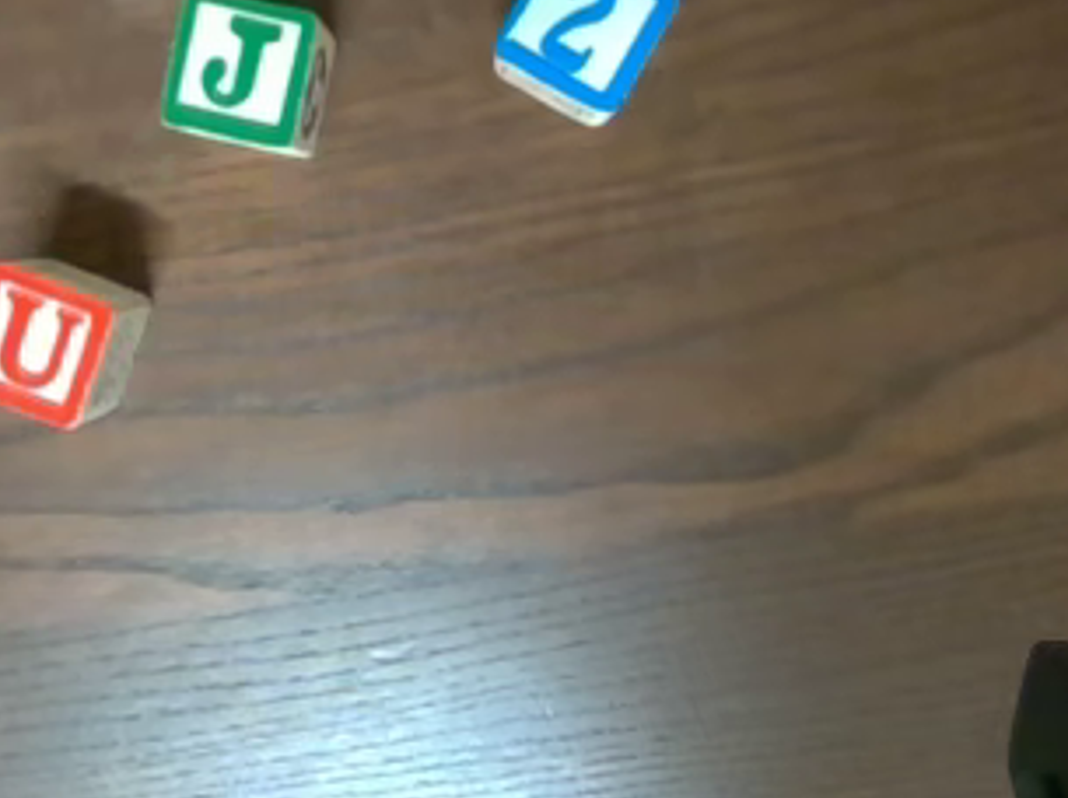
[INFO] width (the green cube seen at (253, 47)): 1.3 inches
